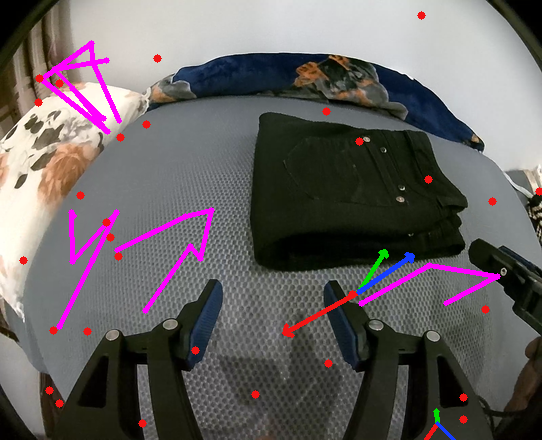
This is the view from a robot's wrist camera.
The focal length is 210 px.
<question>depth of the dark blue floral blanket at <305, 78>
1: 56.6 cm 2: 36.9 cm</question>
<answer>2: 36.9 cm</answer>
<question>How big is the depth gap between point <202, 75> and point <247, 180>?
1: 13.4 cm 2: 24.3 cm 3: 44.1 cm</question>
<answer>1: 13.4 cm</answer>
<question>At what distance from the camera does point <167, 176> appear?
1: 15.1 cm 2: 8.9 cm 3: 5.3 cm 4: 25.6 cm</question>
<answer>4: 25.6 cm</answer>
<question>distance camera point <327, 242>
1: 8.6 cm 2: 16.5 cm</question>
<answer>2: 16.5 cm</answer>
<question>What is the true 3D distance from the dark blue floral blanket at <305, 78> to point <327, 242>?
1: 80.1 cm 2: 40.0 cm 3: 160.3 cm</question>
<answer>2: 40.0 cm</answer>
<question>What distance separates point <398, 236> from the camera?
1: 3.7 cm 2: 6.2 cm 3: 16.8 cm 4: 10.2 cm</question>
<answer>3: 16.8 cm</answer>
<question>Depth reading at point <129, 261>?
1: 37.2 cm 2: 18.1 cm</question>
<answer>2: 18.1 cm</answer>
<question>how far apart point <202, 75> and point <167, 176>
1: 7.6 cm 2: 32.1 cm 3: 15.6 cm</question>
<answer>2: 32.1 cm</answer>
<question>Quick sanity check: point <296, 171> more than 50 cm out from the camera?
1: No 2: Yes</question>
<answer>1: No</answer>
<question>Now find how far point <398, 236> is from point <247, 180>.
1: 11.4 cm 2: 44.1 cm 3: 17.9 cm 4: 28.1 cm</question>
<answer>3: 17.9 cm</answer>
